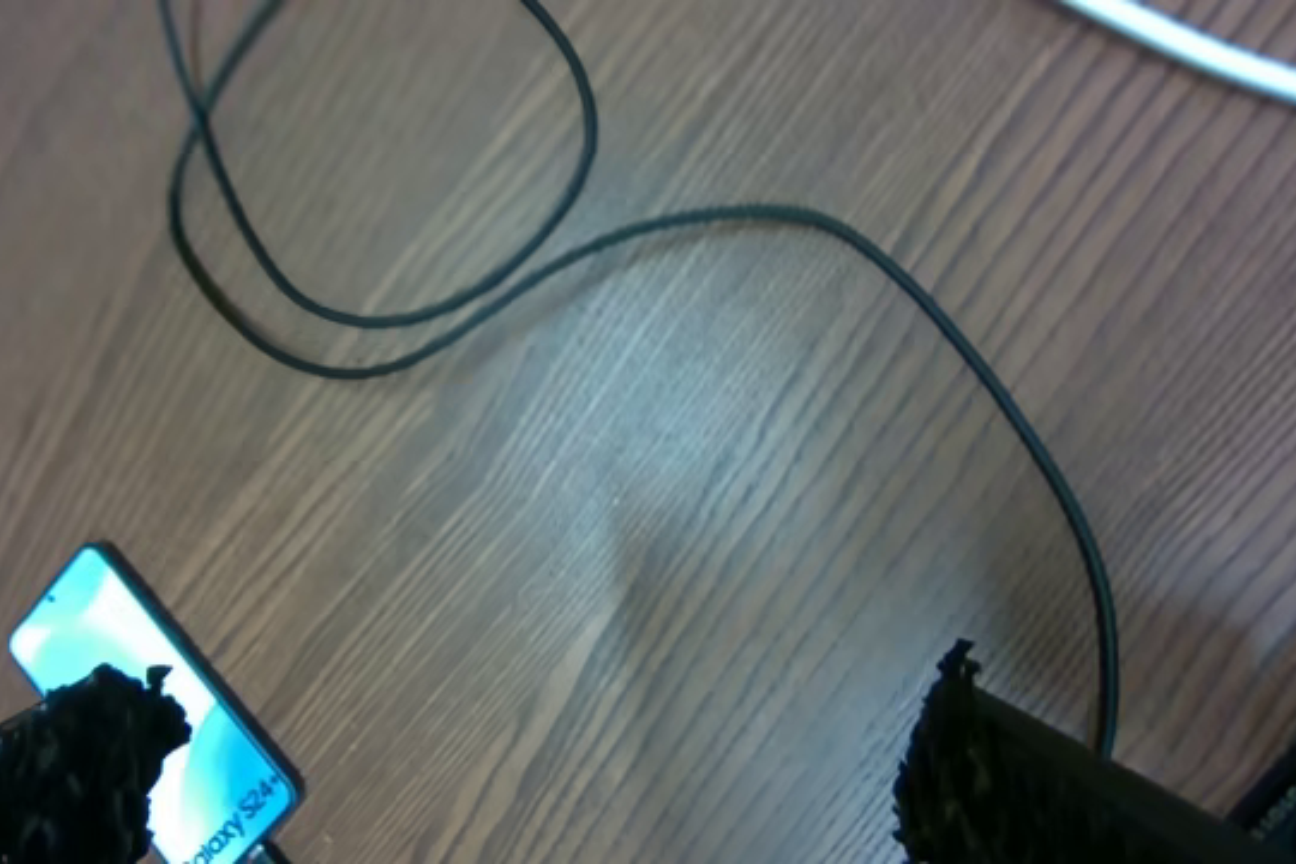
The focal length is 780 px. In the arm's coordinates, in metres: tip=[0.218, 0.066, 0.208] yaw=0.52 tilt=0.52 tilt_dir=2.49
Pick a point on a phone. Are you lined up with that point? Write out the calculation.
Phone: pixel (226, 793)
Spot straight below the gripper: (667, 540)
Error right in the image ~ -0.195 m
Error up in the image ~ -0.118 m
Image right, in the arm's axes = (cos(yaw), sin(yaw)) = (cos(0.52), sin(0.52)) = (0.868, 0.497)
Image up, in the arm's axes = (-sin(yaw), cos(yaw)) = (-0.497, 0.868)
Move = error right * image right + error up * image up = -0.195 * (0.868, 0.497) + (-0.118) * (-0.497, 0.868) = (-0.111, -0.199) m
Target = tip + move = (0.218, 0.066) + (-0.111, -0.199) = (0.107, -0.133) m
Distance to move = sqrt((-0.111)**2 + (-0.199)**2) = 0.228 m
Lined up (within 0.02 m)? 0.228 >= 0.02, so no
